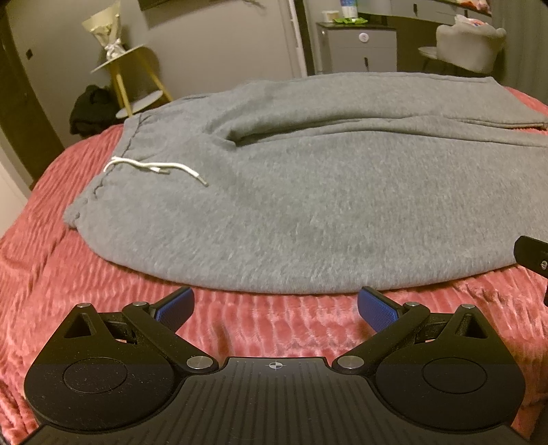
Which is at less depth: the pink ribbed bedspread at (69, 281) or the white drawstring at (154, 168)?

pink ribbed bedspread

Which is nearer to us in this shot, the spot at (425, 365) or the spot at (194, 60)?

spot at (425, 365)

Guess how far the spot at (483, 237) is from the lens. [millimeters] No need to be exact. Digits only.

216

